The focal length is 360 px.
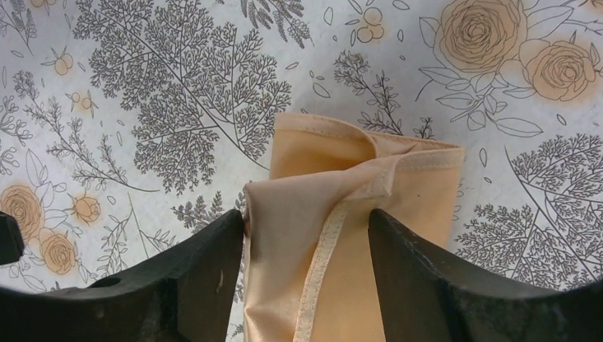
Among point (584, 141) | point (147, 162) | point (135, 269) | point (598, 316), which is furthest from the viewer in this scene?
point (147, 162)

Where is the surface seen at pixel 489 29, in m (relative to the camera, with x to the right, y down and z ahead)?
(0.089, -0.067, 0.167)

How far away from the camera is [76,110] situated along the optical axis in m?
0.227

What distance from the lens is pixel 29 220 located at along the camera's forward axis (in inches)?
9.51

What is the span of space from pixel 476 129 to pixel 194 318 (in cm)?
15.0

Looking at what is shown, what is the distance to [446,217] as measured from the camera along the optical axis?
6.38 inches

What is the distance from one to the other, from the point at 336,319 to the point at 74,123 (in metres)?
0.200

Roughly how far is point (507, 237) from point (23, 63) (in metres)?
0.309

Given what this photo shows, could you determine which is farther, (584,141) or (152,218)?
(152,218)

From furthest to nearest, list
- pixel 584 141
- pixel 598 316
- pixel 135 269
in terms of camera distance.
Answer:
pixel 584 141 > pixel 135 269 > pixel 598 316

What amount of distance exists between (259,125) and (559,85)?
147mm

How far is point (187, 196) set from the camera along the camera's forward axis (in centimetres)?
21.1

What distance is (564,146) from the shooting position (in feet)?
0.528

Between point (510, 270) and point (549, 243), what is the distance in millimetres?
22

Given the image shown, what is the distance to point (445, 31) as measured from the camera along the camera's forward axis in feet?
0.563

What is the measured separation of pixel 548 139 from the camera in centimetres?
16.3

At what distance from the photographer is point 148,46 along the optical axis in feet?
0.697

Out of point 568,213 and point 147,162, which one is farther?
point 147,162

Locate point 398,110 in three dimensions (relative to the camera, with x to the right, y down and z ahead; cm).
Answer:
(4.9, -3.0, 17.9)

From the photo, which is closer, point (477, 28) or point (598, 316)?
point (598, 316)

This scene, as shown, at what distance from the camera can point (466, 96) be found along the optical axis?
17.1 centimetres

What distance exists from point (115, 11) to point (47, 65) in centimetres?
6.1

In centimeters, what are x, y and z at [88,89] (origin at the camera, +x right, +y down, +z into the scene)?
(-13.4, -5.1, 22.4)
